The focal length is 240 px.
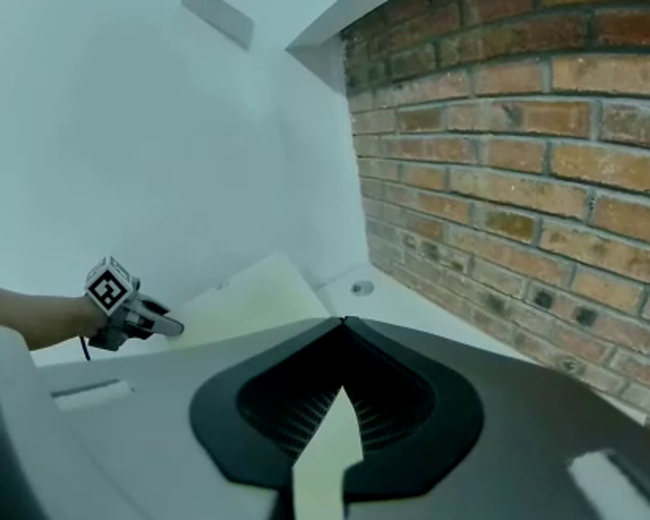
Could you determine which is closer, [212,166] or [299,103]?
[299,103]

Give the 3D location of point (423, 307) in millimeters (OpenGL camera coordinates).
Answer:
(246, -128, -588)

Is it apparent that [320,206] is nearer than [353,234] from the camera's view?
Yes

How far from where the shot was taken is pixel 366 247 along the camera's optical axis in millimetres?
767

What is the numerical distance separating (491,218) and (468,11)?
34.6 centimetres

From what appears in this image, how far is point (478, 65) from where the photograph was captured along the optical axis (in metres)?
0.236

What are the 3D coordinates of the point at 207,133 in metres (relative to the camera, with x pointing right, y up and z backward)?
(-0.329, 0.328, -0.557)

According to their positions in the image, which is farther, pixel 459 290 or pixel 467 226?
pixel 459 290

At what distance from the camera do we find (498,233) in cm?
35.0

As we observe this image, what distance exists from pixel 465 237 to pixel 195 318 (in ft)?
1.844

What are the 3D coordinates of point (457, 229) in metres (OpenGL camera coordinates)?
(0.262, 0.051, -0.427)

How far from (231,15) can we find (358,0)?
0.346 meters

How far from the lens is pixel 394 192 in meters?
0.540

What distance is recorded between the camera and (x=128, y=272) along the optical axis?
2.039 ft

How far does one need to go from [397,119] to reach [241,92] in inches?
17.41

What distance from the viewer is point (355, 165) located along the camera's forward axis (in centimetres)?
62.8

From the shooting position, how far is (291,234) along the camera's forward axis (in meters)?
0.658

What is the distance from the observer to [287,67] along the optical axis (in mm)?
450

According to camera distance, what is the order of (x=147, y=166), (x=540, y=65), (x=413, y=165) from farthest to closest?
(x=147, y=166), (x=413, y=165), (x=540, y=65)

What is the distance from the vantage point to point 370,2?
9.67 inches

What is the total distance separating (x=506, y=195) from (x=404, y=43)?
34.3cm

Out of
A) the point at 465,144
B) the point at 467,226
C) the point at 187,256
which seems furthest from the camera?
the point at 187,256

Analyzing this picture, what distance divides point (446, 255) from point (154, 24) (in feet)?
3.107
